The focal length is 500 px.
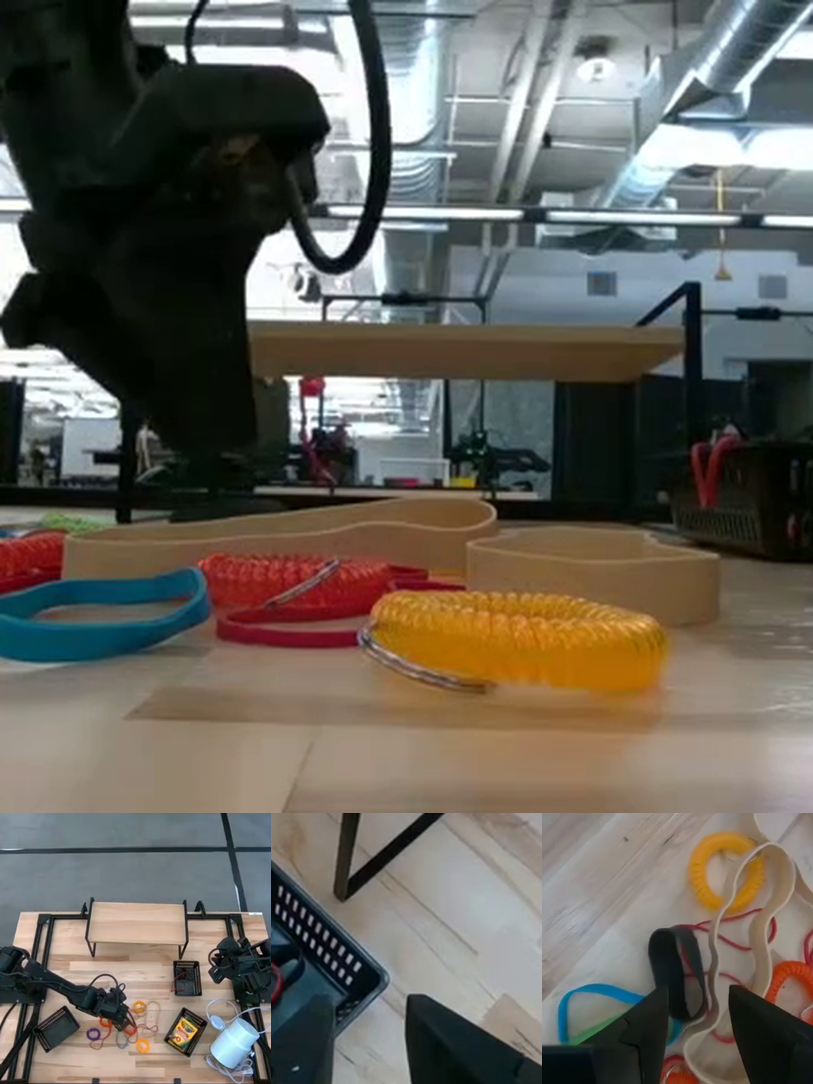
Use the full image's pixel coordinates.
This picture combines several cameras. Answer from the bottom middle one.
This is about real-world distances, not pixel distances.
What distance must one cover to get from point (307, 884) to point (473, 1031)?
0.946 feet

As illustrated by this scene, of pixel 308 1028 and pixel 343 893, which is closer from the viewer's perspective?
pixel 308 1028

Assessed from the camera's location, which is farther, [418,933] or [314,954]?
[418,933]

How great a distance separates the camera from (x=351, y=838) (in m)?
0.266

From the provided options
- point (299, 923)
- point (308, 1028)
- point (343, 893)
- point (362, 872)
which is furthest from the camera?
point (362, 872)

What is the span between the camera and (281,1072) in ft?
0.223

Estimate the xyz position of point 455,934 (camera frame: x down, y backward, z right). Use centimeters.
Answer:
(-1.0, -36.7, 3.3)

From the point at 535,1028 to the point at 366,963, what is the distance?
0.135m

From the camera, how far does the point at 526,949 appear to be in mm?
375

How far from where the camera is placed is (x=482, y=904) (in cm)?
37.8

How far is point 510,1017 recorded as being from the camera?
35.8cm

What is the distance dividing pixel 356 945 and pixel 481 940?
0.112 metres

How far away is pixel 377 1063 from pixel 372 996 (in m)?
0.066

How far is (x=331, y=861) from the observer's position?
36.5 cm

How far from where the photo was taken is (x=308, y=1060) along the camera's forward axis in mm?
73

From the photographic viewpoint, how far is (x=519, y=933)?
377 mm

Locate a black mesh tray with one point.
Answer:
(339,963)

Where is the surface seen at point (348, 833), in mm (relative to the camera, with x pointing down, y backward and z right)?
(-62, -265, -32)
